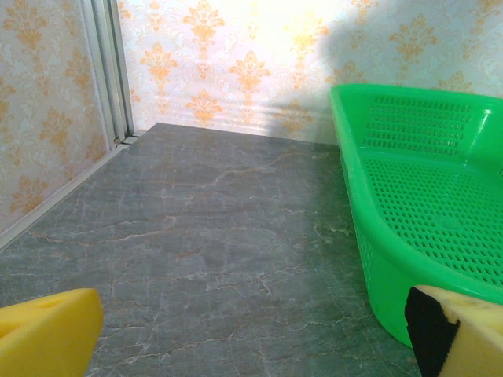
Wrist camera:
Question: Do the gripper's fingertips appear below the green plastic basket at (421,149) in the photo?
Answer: Yes

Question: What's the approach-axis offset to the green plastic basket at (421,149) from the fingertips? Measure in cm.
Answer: 36 centimeters

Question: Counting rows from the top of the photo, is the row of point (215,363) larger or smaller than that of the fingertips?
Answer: Larger

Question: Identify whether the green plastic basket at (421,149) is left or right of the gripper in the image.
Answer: Right

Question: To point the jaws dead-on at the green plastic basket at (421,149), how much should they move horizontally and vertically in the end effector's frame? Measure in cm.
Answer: 24 centimeters right, 7 centimeters down

